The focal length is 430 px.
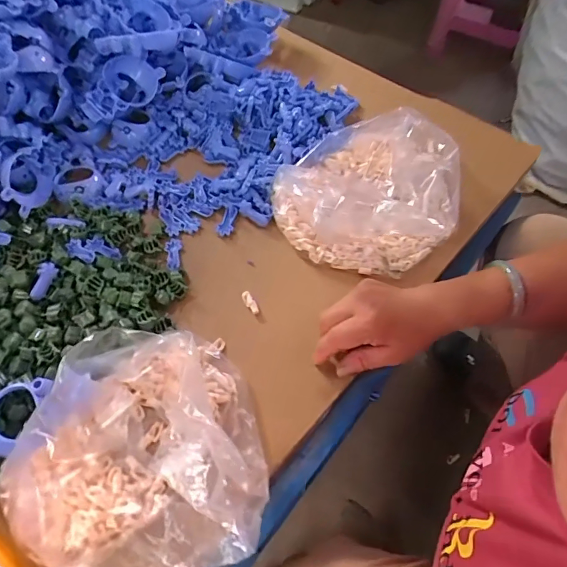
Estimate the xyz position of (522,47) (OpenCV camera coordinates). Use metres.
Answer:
(0.531, -0.524, 0.948)

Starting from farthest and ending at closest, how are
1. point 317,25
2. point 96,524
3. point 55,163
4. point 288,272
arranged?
point 317,25 → point 55,163 → point 288,272 → point 96,524

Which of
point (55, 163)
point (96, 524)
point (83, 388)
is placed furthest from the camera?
point (55, 163)

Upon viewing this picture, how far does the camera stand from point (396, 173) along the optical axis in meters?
0.488

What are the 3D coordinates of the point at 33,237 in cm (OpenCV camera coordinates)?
(-27.5, -5.0, 46.8)

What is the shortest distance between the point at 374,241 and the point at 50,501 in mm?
374

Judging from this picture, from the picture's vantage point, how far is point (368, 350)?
0.387 m

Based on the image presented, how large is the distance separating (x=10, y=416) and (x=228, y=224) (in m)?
0.277

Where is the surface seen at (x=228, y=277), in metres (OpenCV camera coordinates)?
(-0.060, -0.006, 0.462)

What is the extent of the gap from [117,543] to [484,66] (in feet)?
4.272

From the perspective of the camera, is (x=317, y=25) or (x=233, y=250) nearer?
(x=233, y=250)

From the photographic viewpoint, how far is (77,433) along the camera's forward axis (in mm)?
363

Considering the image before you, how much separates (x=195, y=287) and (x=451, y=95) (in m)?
1.067

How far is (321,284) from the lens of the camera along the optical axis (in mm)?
454

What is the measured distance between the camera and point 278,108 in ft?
1.762

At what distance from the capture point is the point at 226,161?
1.740ft

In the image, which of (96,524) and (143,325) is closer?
(96,524)

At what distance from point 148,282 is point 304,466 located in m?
0.237

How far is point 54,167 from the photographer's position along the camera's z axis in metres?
0.509

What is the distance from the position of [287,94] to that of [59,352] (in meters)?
0.395

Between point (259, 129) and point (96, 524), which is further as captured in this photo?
point (259, 129)

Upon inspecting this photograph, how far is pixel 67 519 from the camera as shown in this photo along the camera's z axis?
0.332 meters

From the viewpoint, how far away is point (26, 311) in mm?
418
